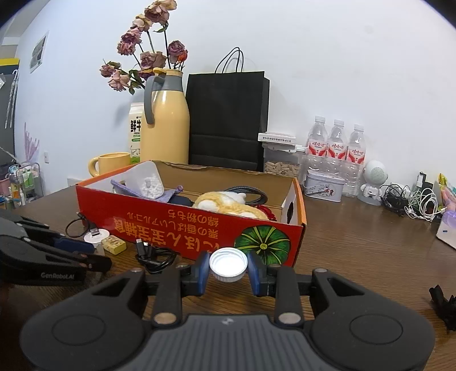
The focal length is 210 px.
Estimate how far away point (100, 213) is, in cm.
26.5
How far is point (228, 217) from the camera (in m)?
0.21
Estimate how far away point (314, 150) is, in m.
0.57
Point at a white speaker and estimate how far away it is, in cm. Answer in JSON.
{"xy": [373, 185], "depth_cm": 53.6}
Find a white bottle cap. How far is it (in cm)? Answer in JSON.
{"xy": [228, 264], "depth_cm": 12.9}
